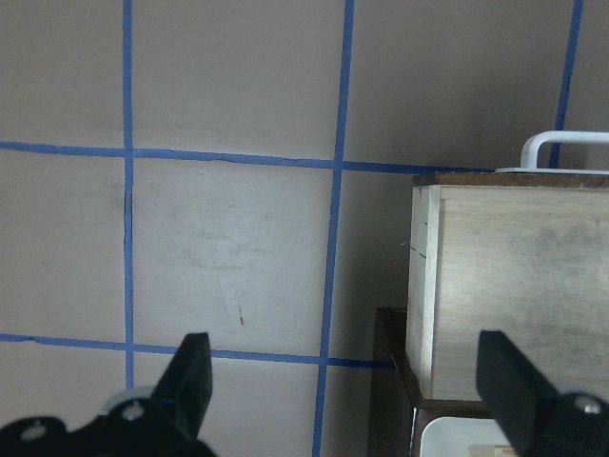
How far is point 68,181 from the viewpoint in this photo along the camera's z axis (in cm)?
51.4

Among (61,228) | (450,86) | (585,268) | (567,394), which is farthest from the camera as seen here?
(61,228)

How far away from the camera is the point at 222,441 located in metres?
0.565

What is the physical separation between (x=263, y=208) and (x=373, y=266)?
145 mm

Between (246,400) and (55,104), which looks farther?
(246,400)

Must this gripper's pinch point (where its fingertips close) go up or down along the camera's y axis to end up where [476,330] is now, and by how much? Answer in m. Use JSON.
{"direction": "down", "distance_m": 0.053}

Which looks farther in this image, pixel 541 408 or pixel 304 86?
pixel 304 86

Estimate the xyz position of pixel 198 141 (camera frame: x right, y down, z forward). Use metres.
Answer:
(-0.128, -0.097, 0.503)

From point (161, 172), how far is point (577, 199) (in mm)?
423

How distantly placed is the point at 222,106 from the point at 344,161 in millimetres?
150

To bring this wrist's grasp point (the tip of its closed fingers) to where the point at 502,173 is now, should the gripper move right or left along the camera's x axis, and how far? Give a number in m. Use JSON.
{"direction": "right", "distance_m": 0.124}

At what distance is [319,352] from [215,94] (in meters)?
0.325

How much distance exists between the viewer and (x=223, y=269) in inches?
20.77

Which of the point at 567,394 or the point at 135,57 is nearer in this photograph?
the point at 567,394

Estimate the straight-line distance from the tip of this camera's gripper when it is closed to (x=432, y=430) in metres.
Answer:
0.198

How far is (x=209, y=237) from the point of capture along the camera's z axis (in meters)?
0.521

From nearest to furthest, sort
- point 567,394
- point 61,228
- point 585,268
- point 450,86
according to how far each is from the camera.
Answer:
point 567,394
point 585,268
point 450,86
point 61,228

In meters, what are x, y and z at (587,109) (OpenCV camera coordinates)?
(0.302, -0.128, 0.486)

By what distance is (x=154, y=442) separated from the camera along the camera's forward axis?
8.6 cm

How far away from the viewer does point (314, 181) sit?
507 mm

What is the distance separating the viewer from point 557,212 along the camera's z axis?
387mm

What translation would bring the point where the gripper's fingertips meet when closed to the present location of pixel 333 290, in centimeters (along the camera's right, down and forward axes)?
(1.4, 3.7, 36.9)

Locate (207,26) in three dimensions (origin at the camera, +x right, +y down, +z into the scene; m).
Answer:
(-0.113, -0.217, 0.481)

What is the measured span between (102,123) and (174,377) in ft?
1.522

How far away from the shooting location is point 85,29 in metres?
0.485

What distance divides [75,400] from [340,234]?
39.5 cm

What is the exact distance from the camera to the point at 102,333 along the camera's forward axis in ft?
1.788
